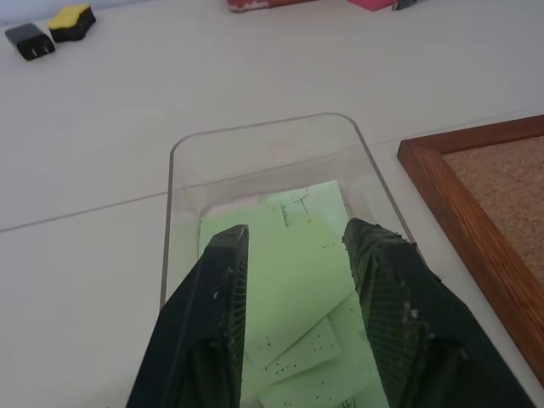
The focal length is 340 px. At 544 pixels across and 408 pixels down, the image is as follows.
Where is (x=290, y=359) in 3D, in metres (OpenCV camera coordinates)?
(0.008, 0.069, 0.148)

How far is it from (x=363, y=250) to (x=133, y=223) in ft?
0.585

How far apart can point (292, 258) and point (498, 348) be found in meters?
0.105

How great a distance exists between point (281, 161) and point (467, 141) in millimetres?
134

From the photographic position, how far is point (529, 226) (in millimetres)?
185

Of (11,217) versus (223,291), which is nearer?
(223,291)

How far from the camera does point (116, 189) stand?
24.6 centimetres

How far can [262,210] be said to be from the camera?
0.205m

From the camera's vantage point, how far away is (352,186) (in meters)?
0.233

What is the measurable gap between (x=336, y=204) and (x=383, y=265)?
0.136m

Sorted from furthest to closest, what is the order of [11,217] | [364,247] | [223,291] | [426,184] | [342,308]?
1. [11,217]
2. [426,184]
3. [342,308]
4. [364,247]
5. [223,291]

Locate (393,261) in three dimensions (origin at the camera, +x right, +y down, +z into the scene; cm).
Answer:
(2.6, 1.2, 7.3)

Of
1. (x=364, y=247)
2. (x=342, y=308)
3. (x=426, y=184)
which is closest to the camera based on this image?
(x=364, y=247)

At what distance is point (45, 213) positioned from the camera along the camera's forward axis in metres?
0.235

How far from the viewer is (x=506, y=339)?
155mm

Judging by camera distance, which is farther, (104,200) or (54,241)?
(104,200)

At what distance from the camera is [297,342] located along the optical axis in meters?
0.152

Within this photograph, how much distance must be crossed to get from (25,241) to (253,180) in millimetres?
158

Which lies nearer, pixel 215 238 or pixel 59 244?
pixel 215 238

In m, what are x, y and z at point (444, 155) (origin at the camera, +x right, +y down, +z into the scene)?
(0.120, -0.035, 0.232)

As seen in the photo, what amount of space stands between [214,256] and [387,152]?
0.671 feet

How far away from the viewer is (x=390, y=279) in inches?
2.76

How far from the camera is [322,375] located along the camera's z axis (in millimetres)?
145
